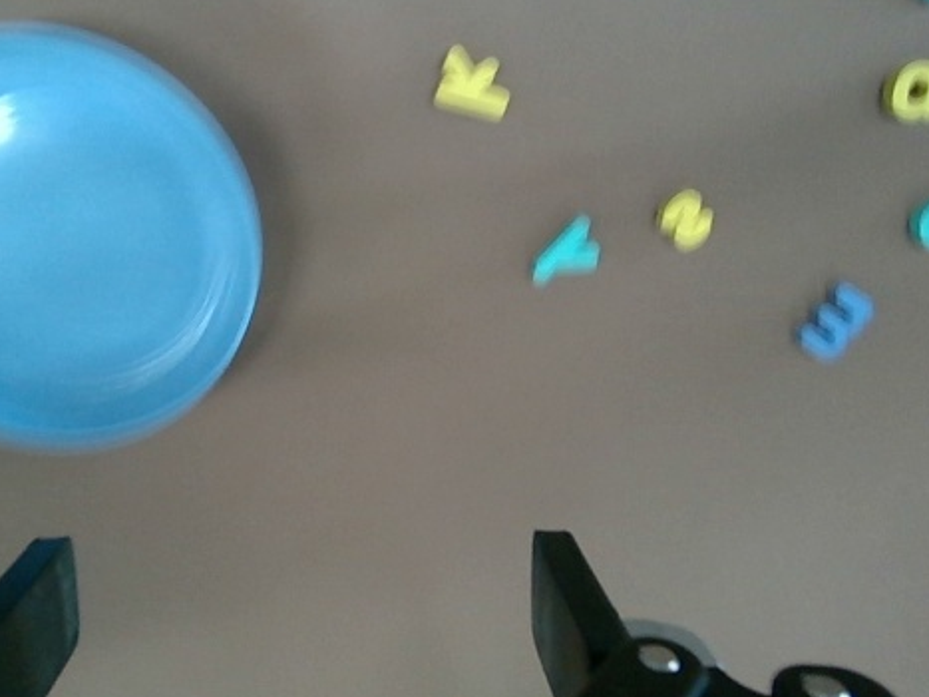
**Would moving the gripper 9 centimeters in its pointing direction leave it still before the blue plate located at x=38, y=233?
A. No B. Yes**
B

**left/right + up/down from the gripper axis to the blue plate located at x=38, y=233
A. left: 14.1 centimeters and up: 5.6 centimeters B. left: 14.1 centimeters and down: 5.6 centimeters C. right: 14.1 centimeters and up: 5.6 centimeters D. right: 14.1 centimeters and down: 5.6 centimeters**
A

